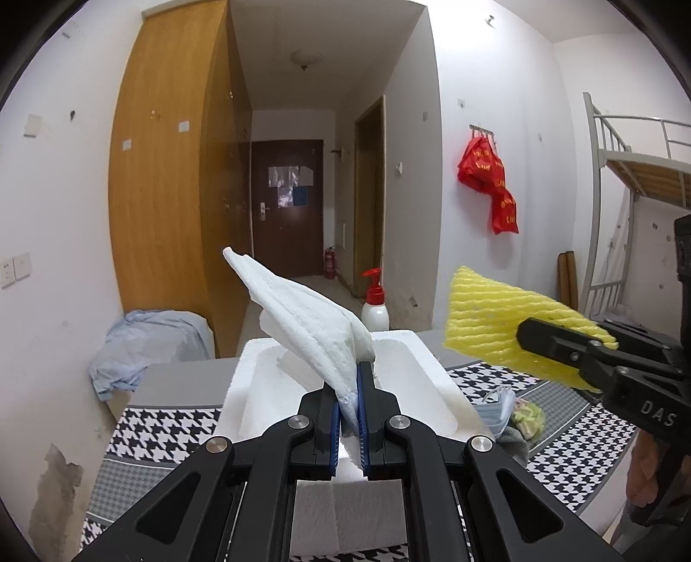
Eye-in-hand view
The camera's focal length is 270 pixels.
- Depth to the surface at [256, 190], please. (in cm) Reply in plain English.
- The camera sees the surface at [256, 190] at a depth of 338.0 centimeters.
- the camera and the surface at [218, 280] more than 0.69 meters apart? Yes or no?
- Yes
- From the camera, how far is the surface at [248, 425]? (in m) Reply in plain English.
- Looking through the camera, the surface at [248, 425] is about 0.157 meters away.
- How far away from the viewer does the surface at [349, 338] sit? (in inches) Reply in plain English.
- The distance between the lens and the surface at [349, 338] is 4.4 inches.
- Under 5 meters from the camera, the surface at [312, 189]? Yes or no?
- Yes
